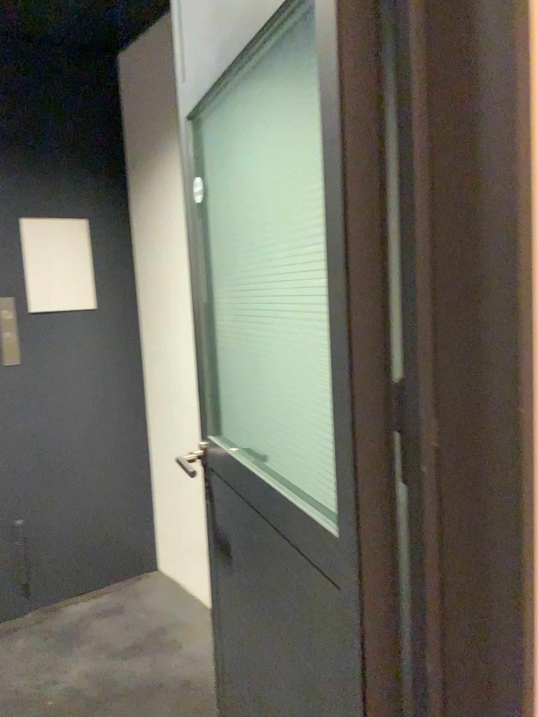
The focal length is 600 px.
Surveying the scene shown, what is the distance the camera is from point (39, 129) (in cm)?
270

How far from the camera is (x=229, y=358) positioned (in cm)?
131

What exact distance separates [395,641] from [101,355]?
7.75 feet

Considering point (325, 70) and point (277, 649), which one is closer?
point (325, 70)

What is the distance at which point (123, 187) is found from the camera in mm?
2949

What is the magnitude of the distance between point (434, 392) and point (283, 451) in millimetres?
404

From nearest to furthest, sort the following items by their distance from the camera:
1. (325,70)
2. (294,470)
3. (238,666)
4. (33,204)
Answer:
(325,70) < (294,470) < (238,666) < (33,204)

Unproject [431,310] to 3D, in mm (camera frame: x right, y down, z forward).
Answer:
(197, -56, 728)

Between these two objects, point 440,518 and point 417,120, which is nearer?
point 417,120

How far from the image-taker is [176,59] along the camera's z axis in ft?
4.57

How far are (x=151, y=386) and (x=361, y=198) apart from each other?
2283 millimetres

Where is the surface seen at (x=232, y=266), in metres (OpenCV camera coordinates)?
(-0.08, -0.19, 1.24)

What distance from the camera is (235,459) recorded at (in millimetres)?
1313

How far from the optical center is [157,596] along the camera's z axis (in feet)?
9.31

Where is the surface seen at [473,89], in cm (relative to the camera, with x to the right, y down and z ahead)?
(22, -29, 65)

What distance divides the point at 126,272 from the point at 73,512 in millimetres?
1206

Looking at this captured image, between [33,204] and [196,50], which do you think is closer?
[196,50]

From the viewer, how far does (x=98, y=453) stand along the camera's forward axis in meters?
2.96

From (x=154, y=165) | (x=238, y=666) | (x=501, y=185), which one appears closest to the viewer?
(x=501, y=185)

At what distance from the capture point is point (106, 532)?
9.86ft

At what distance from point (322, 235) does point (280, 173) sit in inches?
7.4

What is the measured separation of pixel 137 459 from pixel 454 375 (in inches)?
101

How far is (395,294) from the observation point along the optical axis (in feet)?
2.52
